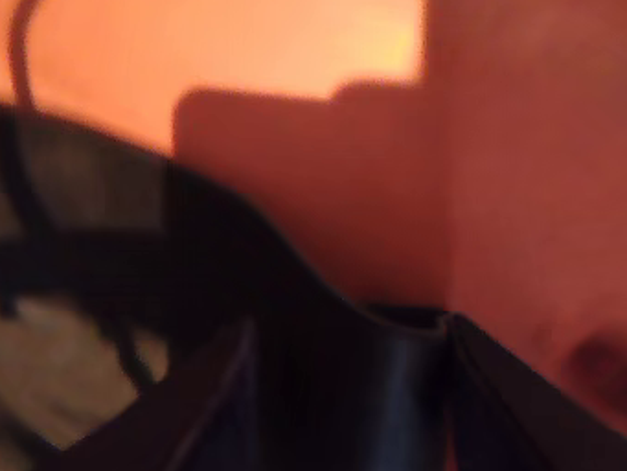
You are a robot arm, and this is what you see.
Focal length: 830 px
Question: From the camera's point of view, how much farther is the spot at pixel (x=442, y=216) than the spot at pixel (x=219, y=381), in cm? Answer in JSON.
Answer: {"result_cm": 3.0}

